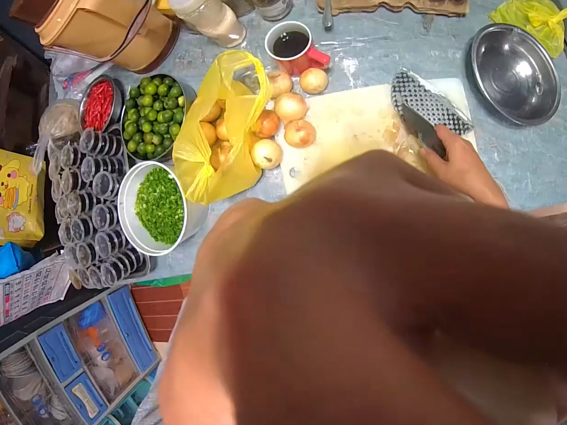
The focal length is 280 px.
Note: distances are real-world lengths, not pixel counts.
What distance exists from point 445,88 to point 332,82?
0.201 m

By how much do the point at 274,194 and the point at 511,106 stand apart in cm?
49.2

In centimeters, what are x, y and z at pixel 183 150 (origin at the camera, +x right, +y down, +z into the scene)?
(-12.4, -7.7, 32.3)

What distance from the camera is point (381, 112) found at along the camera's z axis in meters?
0.430

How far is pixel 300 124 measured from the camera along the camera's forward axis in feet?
1.396

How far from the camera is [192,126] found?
1.163 feet

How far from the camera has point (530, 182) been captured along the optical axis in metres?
0.381

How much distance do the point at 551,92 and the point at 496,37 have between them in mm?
158

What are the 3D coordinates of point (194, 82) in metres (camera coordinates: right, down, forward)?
(-0.193, -0.271, 0.519)

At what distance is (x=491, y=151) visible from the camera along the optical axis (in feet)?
1.305

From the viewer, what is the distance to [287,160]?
1.580 feet

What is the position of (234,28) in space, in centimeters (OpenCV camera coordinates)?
(-10.4, -34.4, 43.7)

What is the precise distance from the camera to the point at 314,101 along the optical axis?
0.455m

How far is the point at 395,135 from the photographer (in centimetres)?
42.1

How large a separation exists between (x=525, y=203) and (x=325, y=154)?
409 mm

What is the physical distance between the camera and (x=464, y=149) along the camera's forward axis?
30.1 centimetres
